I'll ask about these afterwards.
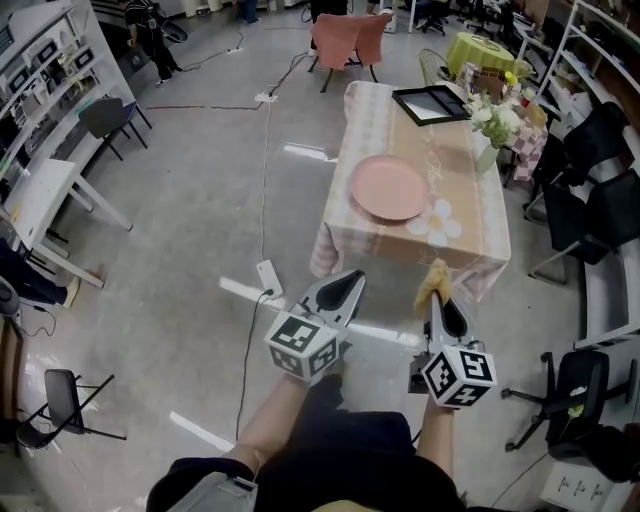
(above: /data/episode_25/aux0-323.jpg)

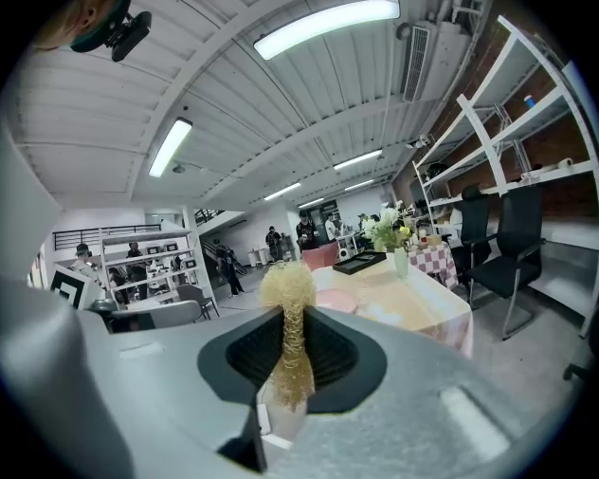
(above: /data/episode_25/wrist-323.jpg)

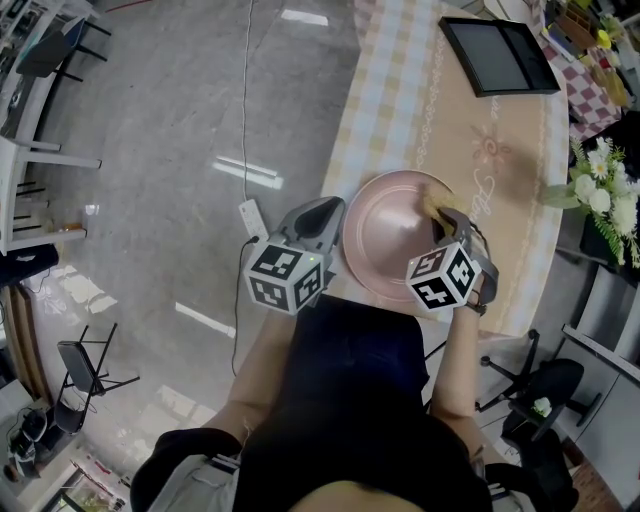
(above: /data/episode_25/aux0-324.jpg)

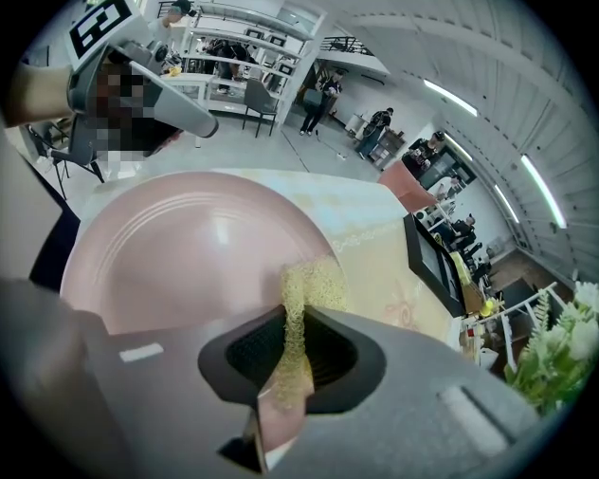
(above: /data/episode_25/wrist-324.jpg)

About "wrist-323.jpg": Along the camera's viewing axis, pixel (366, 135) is 9 feet out.
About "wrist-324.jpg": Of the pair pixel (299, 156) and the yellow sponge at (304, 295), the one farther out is pixel (299, 156).
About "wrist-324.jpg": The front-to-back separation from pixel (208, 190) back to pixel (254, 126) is 6 feet.
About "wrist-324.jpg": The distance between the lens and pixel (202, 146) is 4 feet.
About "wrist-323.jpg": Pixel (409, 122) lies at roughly 7 feet from the camera.
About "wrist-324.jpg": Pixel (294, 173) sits 1 foot from the camera.
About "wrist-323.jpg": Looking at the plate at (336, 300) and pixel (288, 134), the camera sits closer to the plate at (336, 300).
